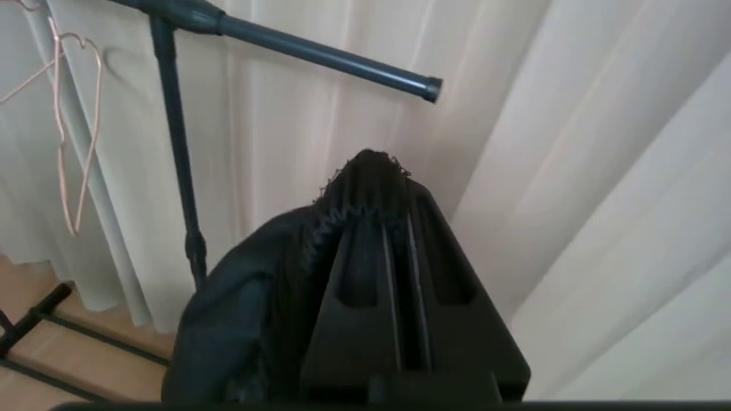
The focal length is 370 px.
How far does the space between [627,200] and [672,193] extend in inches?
2.07

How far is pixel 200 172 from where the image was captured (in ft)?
2.595

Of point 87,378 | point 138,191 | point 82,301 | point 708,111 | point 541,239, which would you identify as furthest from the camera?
point 82,301

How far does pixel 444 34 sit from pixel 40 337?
1540mm

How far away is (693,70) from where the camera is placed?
43.7 cm

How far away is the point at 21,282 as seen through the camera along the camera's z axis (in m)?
1.360

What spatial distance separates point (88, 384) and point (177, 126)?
3.734ft

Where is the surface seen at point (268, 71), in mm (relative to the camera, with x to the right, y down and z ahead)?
(-143, -207, 574)

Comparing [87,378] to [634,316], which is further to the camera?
[87,378]

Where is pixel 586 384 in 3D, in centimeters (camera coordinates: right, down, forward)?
(48.1, 38.2, 79.0)

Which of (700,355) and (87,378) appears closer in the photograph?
(700,355)

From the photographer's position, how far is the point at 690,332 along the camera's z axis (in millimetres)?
633

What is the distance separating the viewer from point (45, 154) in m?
0.897

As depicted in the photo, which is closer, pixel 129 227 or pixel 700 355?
pixel 700 355

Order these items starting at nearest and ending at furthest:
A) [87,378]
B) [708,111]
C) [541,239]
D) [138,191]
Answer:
1. [708,111]
2. [541,239]
3. [138,191]
4. [87,378]

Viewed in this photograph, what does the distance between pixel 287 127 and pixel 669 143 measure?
1.842 ft

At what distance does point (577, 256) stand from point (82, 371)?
1437 mm

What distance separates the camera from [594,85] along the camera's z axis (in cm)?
47.3

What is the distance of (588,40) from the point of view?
1.467 ft

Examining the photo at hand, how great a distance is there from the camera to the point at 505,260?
2.223 feet

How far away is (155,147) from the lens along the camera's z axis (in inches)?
32.65

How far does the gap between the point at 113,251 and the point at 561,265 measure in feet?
3.627

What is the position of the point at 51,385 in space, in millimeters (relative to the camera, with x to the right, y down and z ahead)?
(-948, 550, 1134)
